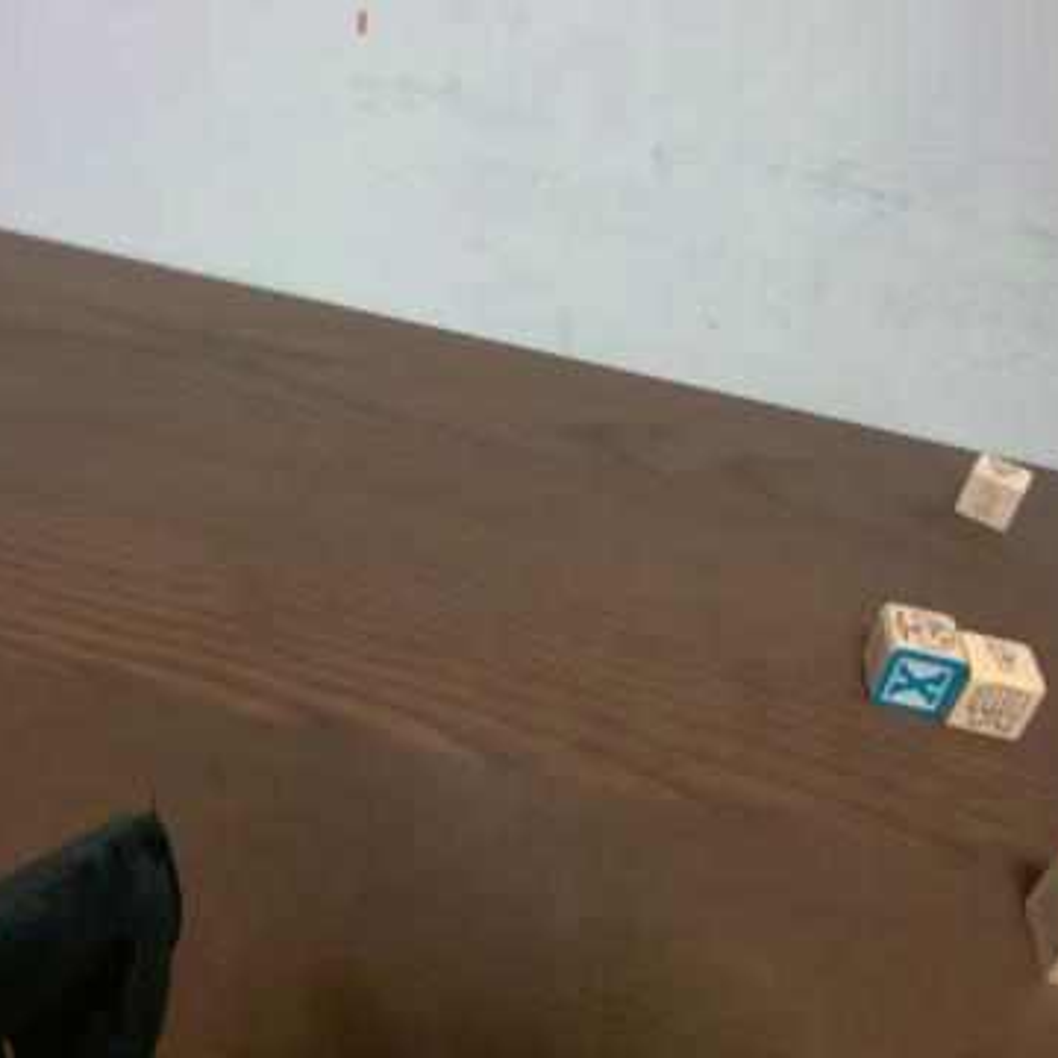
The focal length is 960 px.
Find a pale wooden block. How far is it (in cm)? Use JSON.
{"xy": [1000, 695], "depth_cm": 37.2}
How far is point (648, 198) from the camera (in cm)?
55.6
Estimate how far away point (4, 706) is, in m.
0.297
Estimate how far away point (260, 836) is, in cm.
27.8
